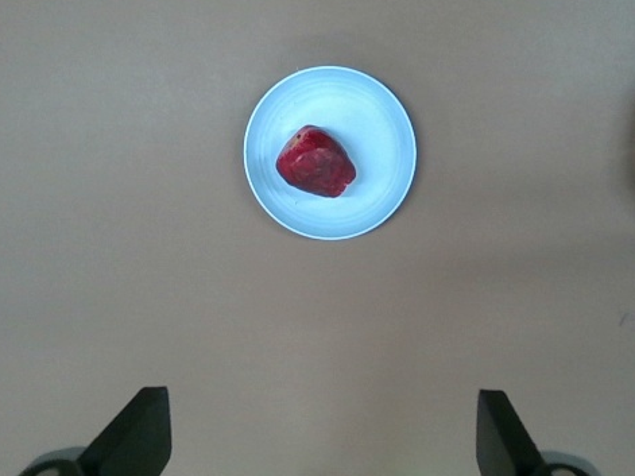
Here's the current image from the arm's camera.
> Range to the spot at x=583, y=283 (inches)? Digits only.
24.6
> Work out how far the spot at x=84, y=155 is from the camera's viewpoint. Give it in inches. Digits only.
25.4
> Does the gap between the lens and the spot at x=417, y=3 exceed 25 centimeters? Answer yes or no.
yes
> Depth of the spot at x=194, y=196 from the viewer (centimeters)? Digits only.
64.5
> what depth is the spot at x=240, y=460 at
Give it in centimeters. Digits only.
71.2
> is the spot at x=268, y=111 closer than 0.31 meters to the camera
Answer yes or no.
no
